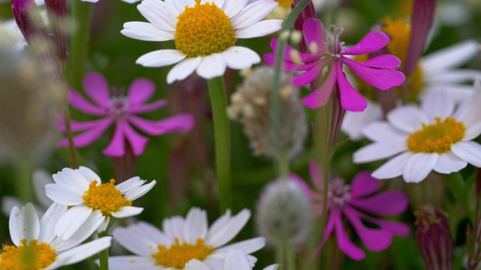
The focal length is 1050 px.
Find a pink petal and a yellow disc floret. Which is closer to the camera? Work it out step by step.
Pink petal: at (164, 124), depth: about 22.6 cm
Yellow disc floret: at (181, 253), depth: about 18.3 cm
Depths: 18.3 < 22.6
Answer: yellow disc floret
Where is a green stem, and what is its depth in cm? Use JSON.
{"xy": [221, 141], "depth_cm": 19.4}
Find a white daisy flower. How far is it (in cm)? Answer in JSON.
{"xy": [93, 199], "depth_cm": 17.0}
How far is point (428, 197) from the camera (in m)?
0.209
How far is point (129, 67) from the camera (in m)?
0.302
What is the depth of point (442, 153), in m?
0.196
